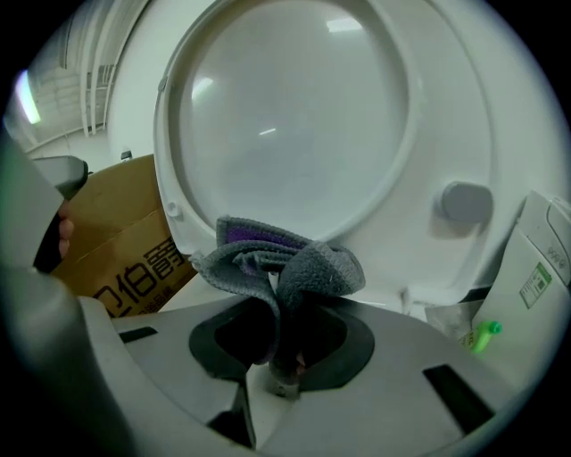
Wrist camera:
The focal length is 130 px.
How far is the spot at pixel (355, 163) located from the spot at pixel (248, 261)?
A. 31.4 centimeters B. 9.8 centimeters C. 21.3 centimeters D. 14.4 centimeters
B
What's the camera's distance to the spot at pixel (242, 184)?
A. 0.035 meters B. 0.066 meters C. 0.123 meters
C
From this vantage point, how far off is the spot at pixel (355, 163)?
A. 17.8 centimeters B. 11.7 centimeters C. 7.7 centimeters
C
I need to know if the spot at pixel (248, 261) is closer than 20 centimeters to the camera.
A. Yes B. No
A
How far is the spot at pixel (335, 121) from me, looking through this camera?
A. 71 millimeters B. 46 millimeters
A
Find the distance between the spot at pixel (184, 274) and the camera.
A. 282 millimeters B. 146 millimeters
A
